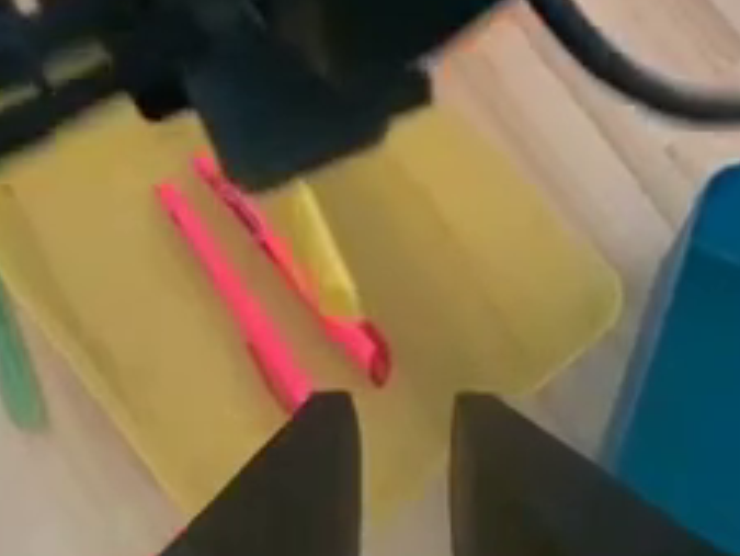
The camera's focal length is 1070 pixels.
What's the depth to the spot at (146, 24)? Answer: 26.8 centimeters
Give me the direct distance from the spot at (146, 24) to the spot at (735, 248). Answer: 32.0 centimeters
Is the spot at (116, 498) out past 100 centimeters from the camera? Write 1 for yes and 0 for no. Answer: 0
For the spot at (304, 129) and the spot at (728, 320), which is farther from the camera? Answer: The spot at (728, 320)
camera to the spot at (682, 129) distance pls Answer: 52.3 centimeters
For this image, determine the depth of the spot at (735, 248). Answer: 49.3 centimeters
